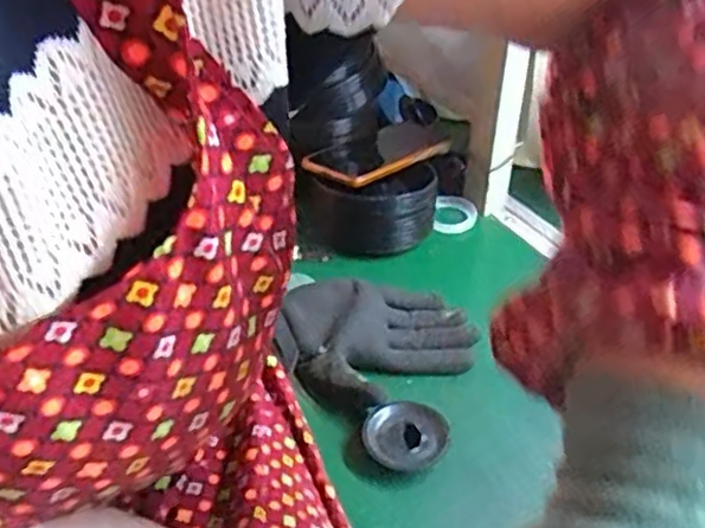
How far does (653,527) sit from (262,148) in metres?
0.164

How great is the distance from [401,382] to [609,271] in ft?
1.253

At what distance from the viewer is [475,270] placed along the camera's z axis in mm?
816

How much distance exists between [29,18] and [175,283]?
76mm

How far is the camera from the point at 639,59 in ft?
0.778

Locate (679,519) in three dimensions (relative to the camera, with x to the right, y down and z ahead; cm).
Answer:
(8.9, 7.0, 20.0)

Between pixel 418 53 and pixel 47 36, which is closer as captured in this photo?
pixel 47 36

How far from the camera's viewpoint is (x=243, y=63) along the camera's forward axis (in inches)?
8.85

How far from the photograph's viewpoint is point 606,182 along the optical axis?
0.246 m

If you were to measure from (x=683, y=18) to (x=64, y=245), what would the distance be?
19.7 cm

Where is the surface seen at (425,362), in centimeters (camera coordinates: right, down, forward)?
(6.0, 8.1, 60.9)

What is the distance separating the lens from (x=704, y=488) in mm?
203

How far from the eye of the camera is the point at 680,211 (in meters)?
0.214

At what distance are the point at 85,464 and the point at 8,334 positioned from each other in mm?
52

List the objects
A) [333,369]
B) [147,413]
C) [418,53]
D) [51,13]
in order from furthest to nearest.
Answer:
[418,53] > [333,369] > [147,413] > [51,13]

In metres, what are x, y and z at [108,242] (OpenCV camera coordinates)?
(-0.066, -0.006, 0.209)

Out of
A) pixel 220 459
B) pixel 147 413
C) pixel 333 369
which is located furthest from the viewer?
pixel 333 369

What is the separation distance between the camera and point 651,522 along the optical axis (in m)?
0.199

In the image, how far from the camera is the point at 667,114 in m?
0.226

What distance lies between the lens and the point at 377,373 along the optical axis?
58.5 centimetres

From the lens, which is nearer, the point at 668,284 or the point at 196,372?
the point at 668,284

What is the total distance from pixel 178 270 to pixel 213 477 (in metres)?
0.202

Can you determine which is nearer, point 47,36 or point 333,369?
point 47,36
